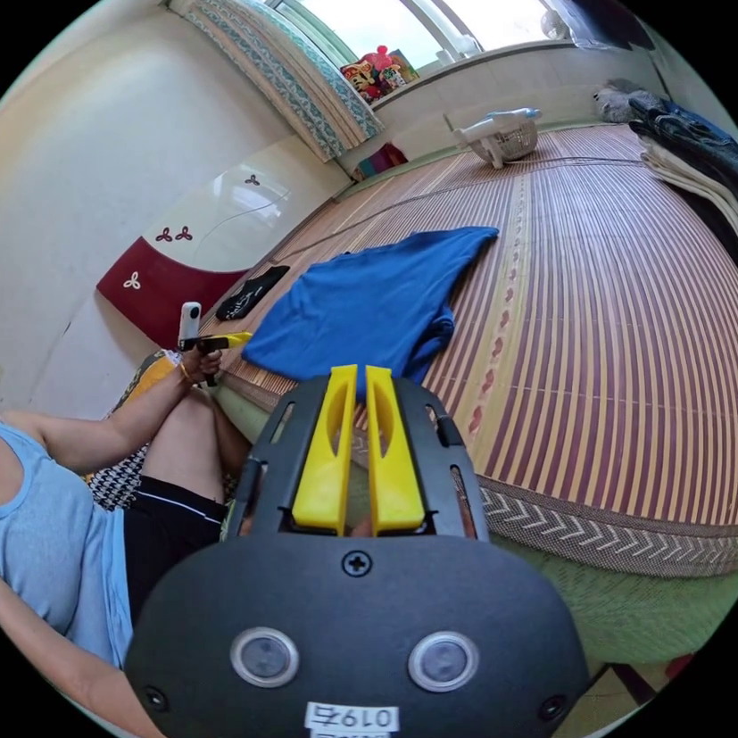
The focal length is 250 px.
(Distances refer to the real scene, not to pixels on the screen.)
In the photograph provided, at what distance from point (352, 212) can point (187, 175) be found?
1281mm

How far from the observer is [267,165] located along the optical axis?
155.2 cm

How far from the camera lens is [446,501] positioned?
0.205ft

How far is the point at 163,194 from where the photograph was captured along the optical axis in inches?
42.44

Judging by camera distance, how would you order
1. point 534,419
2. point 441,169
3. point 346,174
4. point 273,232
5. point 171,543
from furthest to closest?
point 346,174 > point 273,232 > point 441,169 > point 171,543 > point 534,419

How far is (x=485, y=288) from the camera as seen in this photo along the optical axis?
14.05 inches

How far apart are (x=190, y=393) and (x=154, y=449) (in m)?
0.24

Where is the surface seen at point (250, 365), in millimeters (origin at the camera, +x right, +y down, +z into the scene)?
(-353, -11, 697)

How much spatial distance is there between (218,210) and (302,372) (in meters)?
1.67

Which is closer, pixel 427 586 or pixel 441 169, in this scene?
pixel 427 586

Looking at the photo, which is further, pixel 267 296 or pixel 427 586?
pixel 267 296

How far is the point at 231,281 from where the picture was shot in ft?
4.73

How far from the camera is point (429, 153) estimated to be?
5.211ft

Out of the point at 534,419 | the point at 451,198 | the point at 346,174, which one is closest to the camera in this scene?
the point at 534,419

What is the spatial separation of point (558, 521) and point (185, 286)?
1.81 m

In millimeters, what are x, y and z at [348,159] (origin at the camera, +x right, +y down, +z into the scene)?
(-168, -2021, 1924)

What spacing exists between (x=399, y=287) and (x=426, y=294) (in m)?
0.10

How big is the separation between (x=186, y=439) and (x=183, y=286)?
1.09m

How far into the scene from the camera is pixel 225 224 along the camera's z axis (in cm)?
138.5

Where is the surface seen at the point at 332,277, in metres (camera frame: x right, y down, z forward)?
(-0.105, -0.267, 0.703)

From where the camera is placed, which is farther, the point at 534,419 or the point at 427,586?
the point at 534,419

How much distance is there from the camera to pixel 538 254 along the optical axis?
1.075ft

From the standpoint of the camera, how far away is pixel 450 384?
295 millimetres
